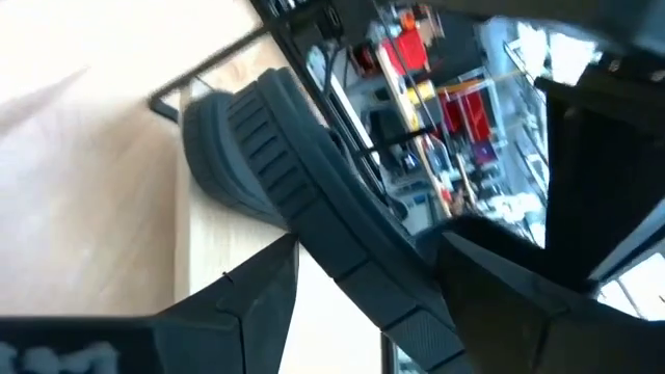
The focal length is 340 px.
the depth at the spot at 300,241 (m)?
0.102 metres.
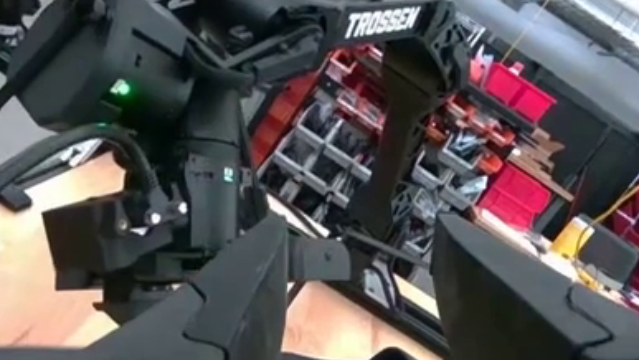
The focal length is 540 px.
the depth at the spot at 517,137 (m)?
2.303 metres.
